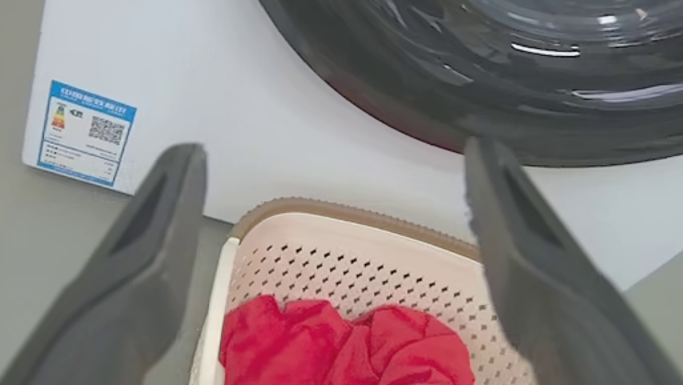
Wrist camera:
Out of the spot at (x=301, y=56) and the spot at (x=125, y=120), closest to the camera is the spot at (x=301, y=56).
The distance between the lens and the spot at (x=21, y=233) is 0.556 metres.
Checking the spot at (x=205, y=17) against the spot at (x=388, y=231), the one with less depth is the spot at (x=205, y=17).
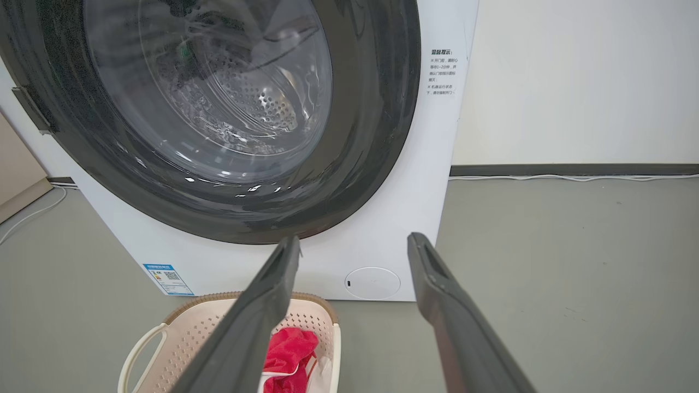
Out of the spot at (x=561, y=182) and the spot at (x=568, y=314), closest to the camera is the spot at (x=568, y=314).
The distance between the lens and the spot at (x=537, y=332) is 0.491 metres.
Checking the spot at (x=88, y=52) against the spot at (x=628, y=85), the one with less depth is the spot at (x=88, y=52).
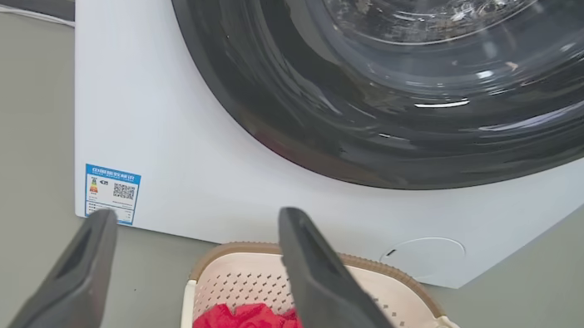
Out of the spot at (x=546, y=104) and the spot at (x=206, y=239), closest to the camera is the spot at (x=546, y=104).
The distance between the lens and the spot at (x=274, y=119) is 0.388 metres.
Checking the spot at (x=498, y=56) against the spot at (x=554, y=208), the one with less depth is the spot at (x=498, y=56).
